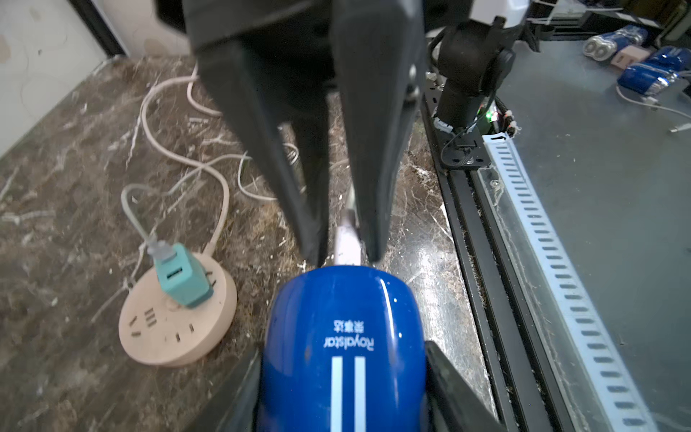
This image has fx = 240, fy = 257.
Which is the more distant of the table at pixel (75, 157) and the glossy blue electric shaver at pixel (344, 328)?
the table
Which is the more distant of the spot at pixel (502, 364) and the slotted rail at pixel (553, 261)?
the slotted rail at pixel (553, 261)
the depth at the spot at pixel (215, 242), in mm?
~292 millimetres
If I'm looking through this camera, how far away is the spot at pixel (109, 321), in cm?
~26.0 centimetres
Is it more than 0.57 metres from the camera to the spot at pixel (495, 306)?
no
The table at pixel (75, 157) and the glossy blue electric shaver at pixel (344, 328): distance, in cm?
~55.7 centimetres
